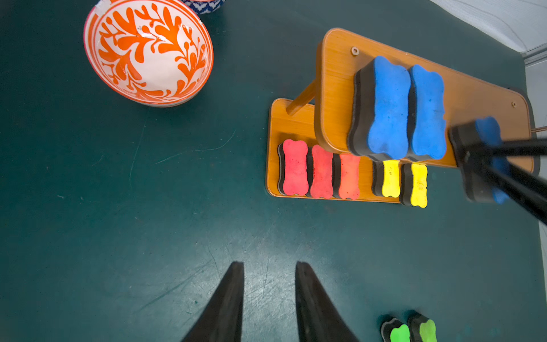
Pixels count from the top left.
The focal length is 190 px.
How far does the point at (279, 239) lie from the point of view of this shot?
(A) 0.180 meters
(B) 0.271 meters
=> B
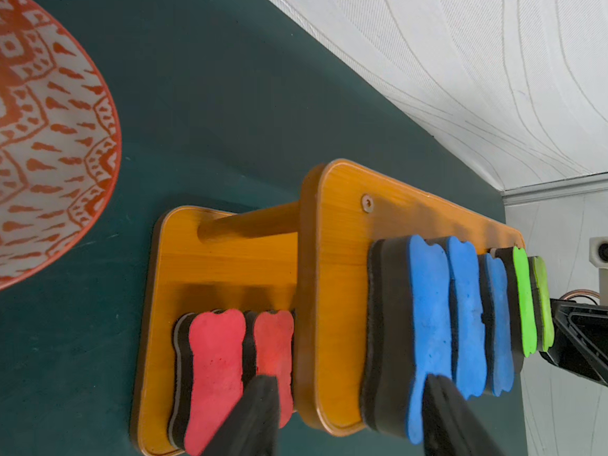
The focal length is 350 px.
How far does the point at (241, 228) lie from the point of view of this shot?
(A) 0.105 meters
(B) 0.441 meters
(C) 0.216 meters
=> C
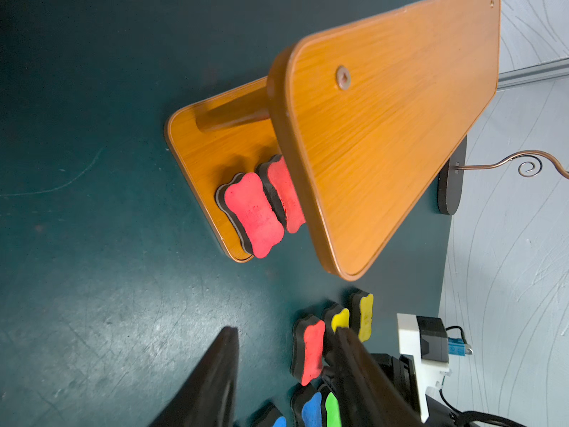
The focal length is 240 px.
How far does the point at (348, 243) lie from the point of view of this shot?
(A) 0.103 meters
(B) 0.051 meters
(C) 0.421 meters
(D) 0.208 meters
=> A
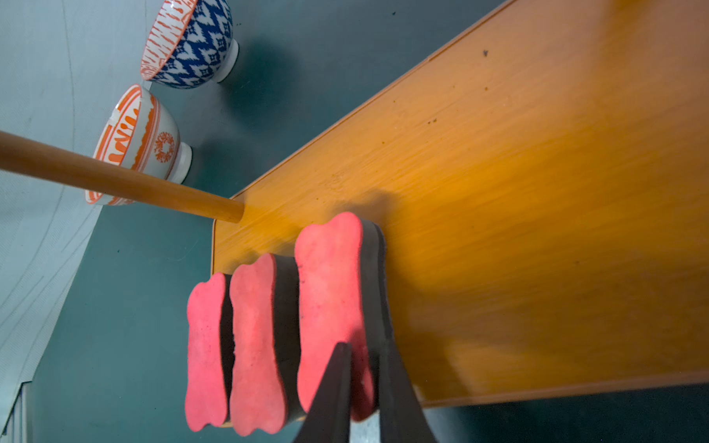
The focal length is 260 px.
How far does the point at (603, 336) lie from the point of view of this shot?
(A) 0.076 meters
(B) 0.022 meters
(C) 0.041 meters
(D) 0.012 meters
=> A
